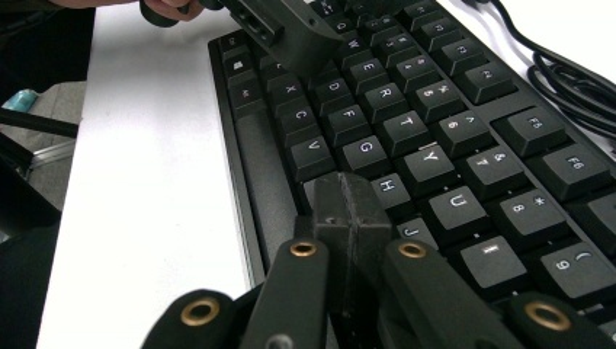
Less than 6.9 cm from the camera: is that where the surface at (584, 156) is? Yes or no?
no
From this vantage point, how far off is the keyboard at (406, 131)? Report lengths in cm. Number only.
12.3
